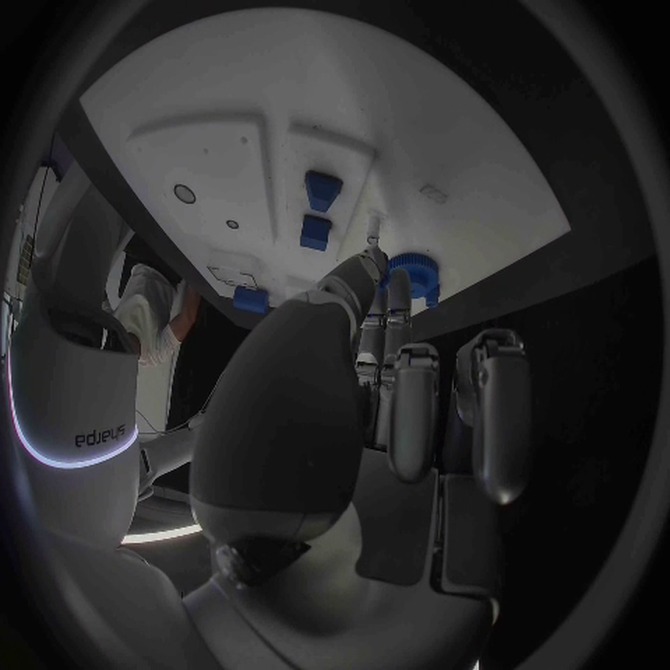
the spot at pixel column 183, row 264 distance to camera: 26.1 cm
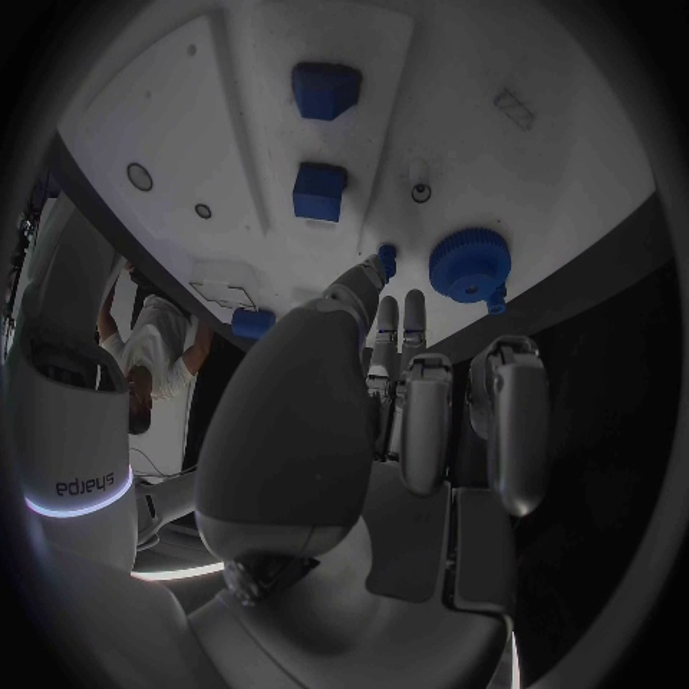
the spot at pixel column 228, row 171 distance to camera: 7.3 cm
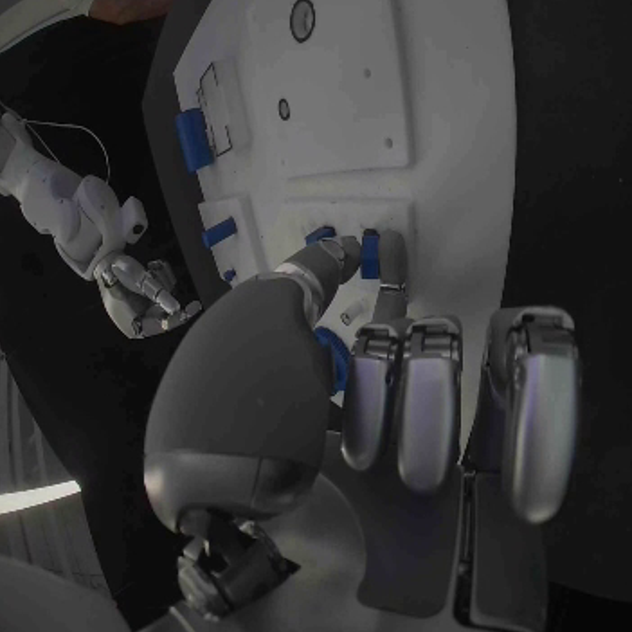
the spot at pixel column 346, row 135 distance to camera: 11.7 cm
